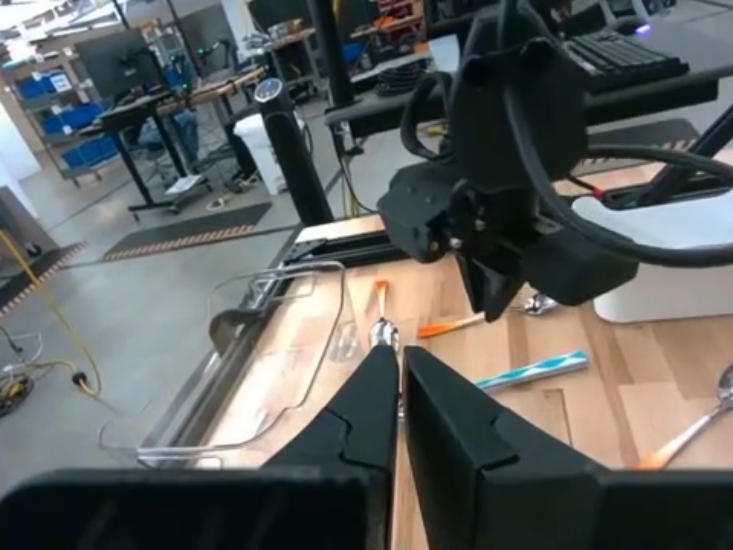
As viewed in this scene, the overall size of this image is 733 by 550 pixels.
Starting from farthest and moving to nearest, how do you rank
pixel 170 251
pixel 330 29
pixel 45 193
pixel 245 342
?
pixel 45 193
pixel 170 251
pixel 330 29
pixel 245 342

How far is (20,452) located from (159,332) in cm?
83.1

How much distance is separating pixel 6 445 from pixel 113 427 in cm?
55.3

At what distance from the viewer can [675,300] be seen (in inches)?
17.88

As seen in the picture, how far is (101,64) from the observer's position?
12.081 ft

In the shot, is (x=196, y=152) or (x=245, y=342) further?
(x=196, y=152)

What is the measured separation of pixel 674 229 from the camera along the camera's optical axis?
0.55 metres

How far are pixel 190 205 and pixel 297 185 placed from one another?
2.84m

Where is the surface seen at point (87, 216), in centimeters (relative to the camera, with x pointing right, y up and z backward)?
(-291.7, 61.4, -508.1)

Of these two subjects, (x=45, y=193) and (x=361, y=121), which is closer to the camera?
(x=361, y=121)

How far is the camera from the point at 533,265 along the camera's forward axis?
292 mm

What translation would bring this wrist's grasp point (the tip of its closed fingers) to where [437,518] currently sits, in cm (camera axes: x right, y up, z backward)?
(0.4, -1.8, 3.3)

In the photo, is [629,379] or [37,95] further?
[37,95]

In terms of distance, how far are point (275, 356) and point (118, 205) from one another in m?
5.19

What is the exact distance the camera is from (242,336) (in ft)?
2.09

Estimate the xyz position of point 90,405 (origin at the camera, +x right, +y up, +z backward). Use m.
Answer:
(-1.269, -0.601, -2.225)

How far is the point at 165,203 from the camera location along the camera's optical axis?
4.51 meters

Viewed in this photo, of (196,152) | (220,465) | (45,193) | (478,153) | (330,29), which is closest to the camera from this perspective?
(478,153)

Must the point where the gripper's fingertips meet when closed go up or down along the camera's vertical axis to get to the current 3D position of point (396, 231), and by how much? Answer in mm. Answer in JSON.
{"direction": "up", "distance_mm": 47}

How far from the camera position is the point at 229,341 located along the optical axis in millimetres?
640

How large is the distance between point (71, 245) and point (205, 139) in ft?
5.48

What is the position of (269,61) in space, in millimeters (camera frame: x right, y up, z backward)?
(-949, 2078, -4809)

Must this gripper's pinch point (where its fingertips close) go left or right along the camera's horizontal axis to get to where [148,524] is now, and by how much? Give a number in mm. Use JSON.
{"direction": "left", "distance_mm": 23}

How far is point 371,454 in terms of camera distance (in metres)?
0.06

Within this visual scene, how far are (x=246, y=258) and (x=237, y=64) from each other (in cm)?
276.6

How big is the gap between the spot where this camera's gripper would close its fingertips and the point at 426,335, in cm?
45.3

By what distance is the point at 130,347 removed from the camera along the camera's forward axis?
2594 millimetres
